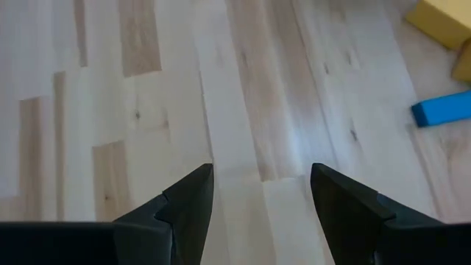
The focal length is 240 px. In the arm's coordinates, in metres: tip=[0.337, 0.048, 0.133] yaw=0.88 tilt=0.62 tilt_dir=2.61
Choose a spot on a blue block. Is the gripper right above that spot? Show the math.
Blue block: at (444, 110)
Spot straight below the gripper: (264, 187)
Error right in the image ~ 0.170 m
Error up in the image ~ 0.071 m
Image right, in the arm's axes = (cos(yaw), sin(yaw)) = (cos(0.88), sin(0.88)) = (0.637, 0.771)
Image up, in the arm's axes = (-sin(yaw), cos(yaw)) = (-0.771, 0.637)
Move = error right * image right + error up * image up = 0.170 * (0.637, 0.771) + 0.071 * (-0.771, 0.637) = (0.054, 0.176) m
Target = tip + move = (0.337, 0.048) + (0.054, 0.176) = (0.391, 0.224) m
Distance to move = sqrt(0.054**2 + 0.176**2) = 0.184 m
Lined up (within 0.02 m)? 0.184 >= 0.02, so no
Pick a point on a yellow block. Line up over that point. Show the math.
Yellow block: at (440, 17)
Spot straight below the gripper: (264, 187)
Error right in the image ~ 0.177 m
Error up in the image ~ 0.163 m
Image right, in the arm's axes = (cos(yaw), sin(yaw)) = (cos(0.88), sin(0.88)) = (0.637, 0.771)
Image up, in the arm's axes = (-sin(yaw), cos(yaw)) = (-0.771, 0.637)
Move = error right * image right + error up * image up = 0.177 * (0.637, 0.771) + 0.163 * (-0.771, 0.637) = (-0.013, 0.240) m
Target = tip + move = (0.337, 0.048) + (-0.013, 0.240) = (0.324, 0.288) m
Distance to move = sqrt((-0.013)**2 + 0.240**2) = 0.240 m
Lined up before moving (within 0.02 m)? 0.240 >= 0.02, so no
